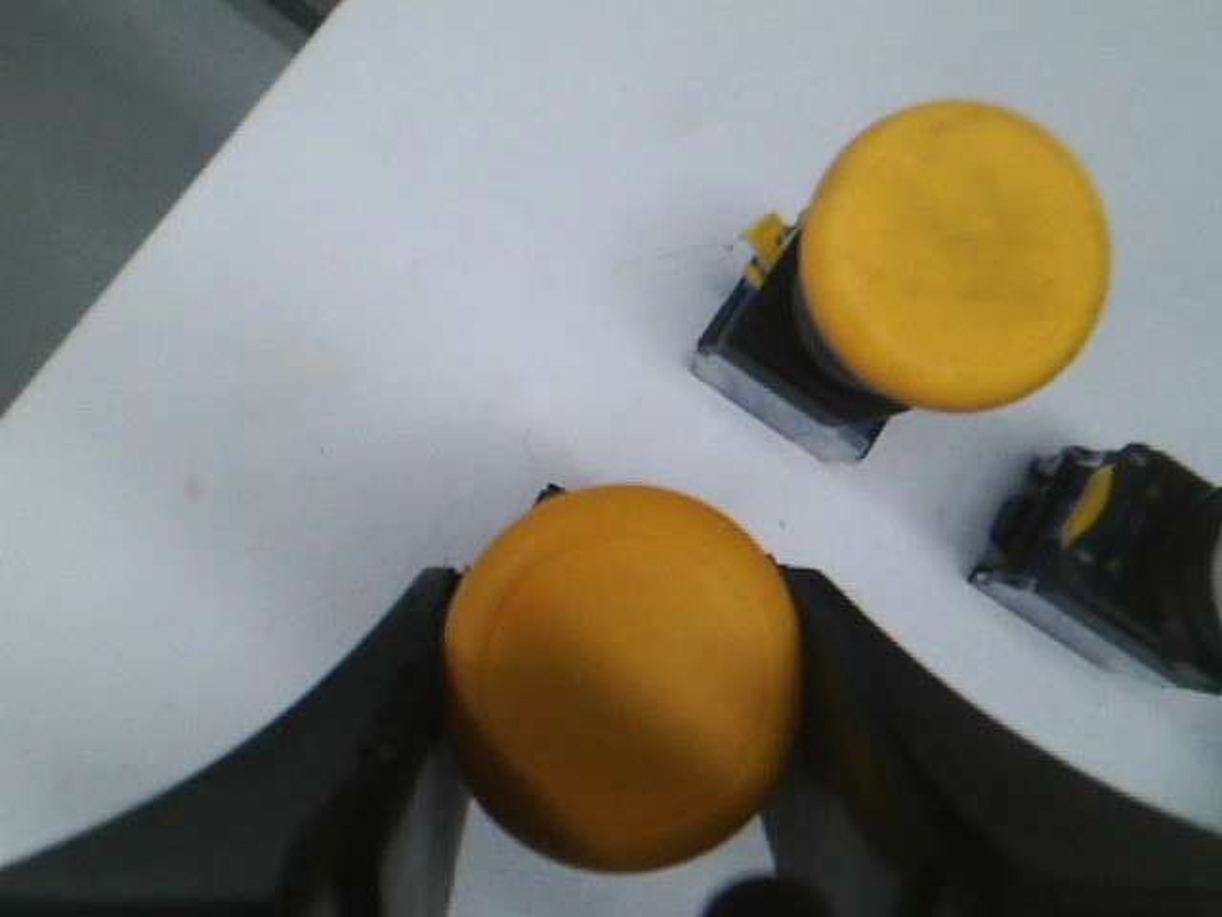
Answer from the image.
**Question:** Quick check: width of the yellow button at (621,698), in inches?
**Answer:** around 1.5 in

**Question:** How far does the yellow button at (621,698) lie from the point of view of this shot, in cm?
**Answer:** around 9.9 cm

